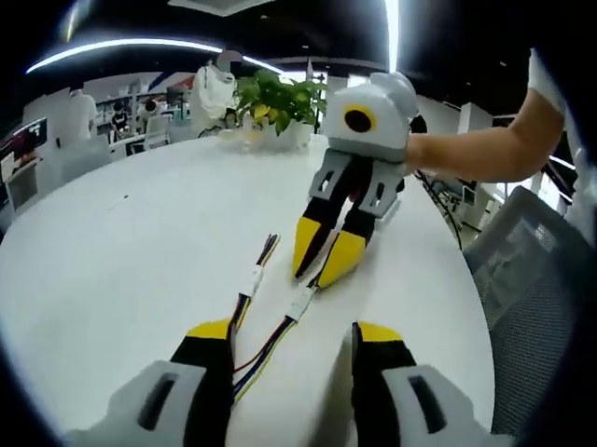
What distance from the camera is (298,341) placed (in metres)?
0.122

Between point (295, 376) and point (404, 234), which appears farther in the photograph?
point (404, 234)

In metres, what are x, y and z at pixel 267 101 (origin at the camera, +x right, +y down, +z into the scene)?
(-0.099, -0.436, 0.551)

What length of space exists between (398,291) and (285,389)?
140 millimetres

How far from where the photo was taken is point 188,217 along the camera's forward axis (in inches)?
9.40

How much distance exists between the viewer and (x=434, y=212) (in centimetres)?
38.3

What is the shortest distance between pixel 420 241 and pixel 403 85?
0.732ft

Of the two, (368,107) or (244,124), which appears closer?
(368,107)

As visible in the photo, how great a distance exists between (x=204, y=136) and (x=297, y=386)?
1528 millimetres

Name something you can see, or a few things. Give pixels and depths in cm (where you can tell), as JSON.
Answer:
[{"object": "plant", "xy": [275, 98], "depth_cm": 55.0}, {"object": "spare cable", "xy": [254, 279]}]

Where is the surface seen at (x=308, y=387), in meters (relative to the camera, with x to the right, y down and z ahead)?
(0.007, 0.096, 0.093)

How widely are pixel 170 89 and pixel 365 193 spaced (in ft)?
14.402

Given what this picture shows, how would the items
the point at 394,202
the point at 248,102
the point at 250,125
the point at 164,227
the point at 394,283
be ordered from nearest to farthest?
the point at 394,202 < the point at 394,283 < the point at 164,227 < the point at 248,102 < the point at 250,125

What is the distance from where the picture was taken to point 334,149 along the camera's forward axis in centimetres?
18.6

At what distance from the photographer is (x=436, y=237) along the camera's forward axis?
28.1cm

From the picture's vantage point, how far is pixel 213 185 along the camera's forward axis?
33.9cm

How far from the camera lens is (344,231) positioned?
0.497 feet

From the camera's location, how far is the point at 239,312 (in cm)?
13.3
